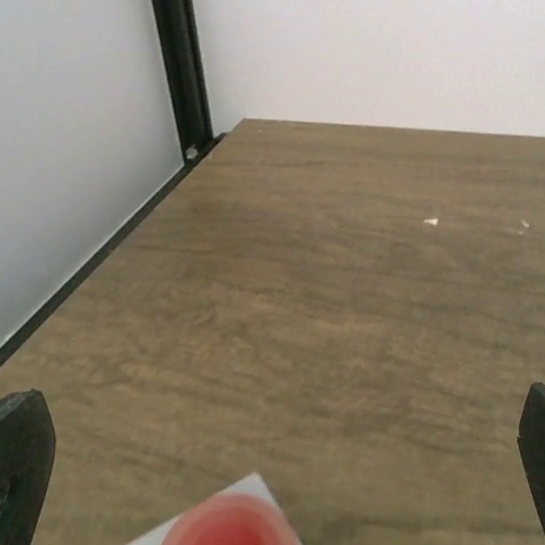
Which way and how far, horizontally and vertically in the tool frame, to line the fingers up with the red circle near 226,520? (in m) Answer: left: 0.023 m and down: 0.118 m
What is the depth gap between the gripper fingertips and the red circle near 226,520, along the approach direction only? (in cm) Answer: approximately 6.5 cm
